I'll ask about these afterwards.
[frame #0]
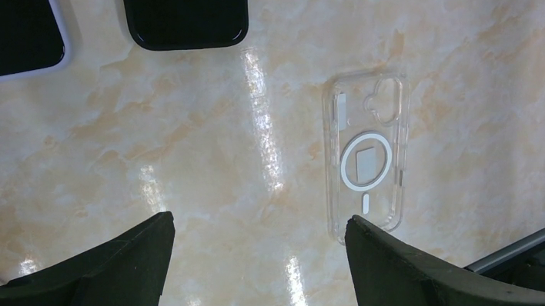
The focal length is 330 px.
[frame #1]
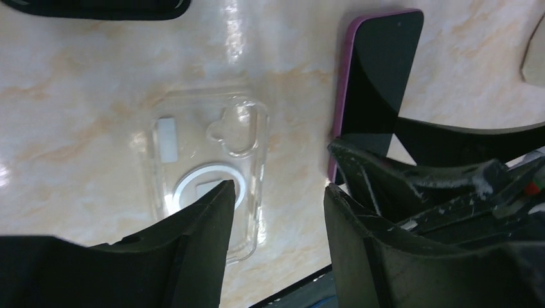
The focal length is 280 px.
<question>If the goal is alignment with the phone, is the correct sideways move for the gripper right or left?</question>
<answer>Right</answer>
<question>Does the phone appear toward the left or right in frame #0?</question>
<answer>Left</answer>
